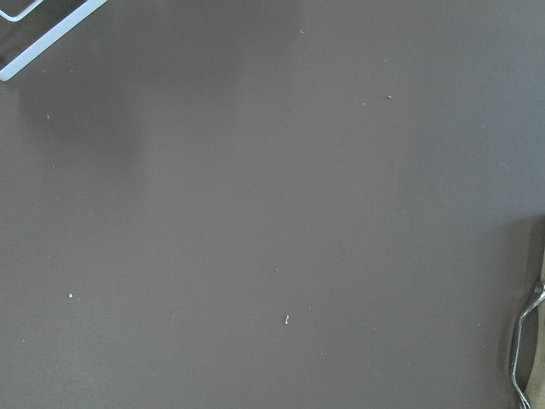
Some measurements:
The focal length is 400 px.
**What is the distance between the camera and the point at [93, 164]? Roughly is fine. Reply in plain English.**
The distance from the camera to the point at [93, 164] is 13in.

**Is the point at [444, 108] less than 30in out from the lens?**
Yes.

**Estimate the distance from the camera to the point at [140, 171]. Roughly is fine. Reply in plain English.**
Seen from the camera, the point at [140, 171] lies at a depth of 13in.

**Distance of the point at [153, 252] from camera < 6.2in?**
No.

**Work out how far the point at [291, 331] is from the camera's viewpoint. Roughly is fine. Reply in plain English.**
In camera coordinates, the point at [291, 331] has a depth of 13in.

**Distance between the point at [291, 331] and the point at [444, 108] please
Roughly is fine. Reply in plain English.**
The actual distance between the point at [291, 331] and the point at [444, 108] is close to 9in.

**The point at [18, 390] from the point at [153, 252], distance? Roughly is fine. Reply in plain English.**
The Euclidean distance from the point at [18, 390] to the point at [153, 252] measures 7in.

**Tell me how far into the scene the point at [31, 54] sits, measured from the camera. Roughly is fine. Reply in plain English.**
The point at [31, 54] is at a depth of 13in.

